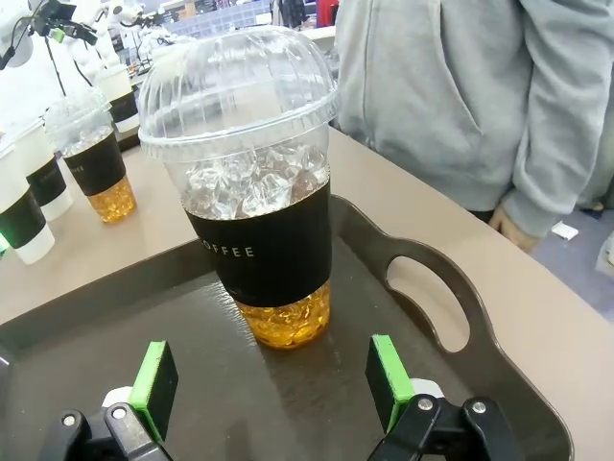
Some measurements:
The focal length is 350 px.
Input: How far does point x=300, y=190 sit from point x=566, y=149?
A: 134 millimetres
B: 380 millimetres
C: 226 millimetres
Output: B
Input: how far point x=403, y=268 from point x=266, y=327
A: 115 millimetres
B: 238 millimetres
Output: A
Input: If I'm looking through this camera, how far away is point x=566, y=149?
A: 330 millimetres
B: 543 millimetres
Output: A
